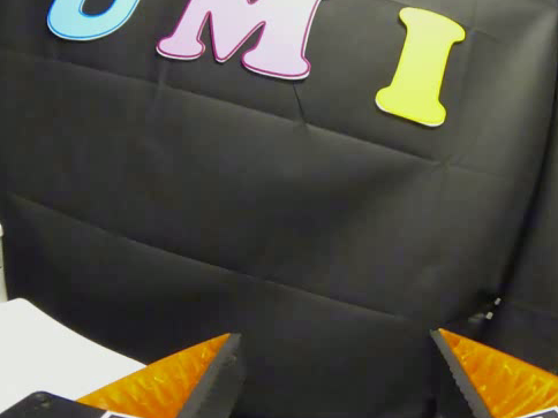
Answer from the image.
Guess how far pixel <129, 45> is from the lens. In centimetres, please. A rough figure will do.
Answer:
approx. 77 cm
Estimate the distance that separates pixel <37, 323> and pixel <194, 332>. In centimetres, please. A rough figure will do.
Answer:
approx. 35 cm
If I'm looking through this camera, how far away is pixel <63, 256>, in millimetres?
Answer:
approx. 784 mm
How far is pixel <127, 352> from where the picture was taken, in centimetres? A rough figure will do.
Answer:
approx. 78 cm
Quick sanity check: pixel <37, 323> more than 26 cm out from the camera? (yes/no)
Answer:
yes
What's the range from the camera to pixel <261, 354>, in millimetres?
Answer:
approx. 765 mm
